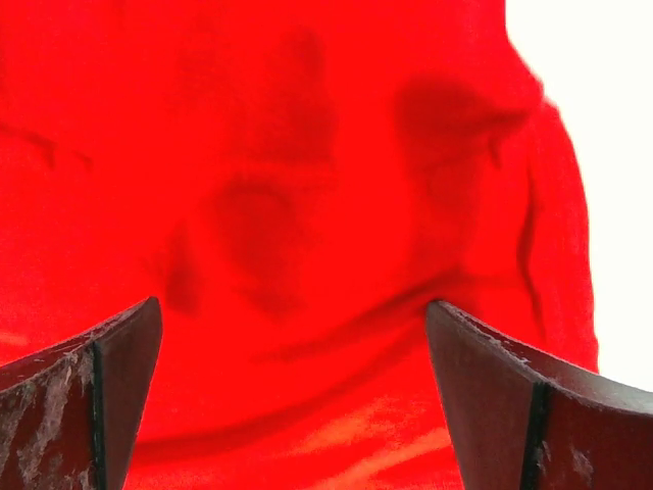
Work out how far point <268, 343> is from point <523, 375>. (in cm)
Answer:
About 11.4 cm.
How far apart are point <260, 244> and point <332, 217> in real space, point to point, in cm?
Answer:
About 3.0 cm.
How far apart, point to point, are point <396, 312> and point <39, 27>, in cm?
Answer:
About 17.0 cm.
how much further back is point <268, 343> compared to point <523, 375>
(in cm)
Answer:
About 9.4 cm.
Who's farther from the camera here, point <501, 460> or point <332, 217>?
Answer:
Point <332, 217>.
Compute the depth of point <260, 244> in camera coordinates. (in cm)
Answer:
About 17.0 cm.
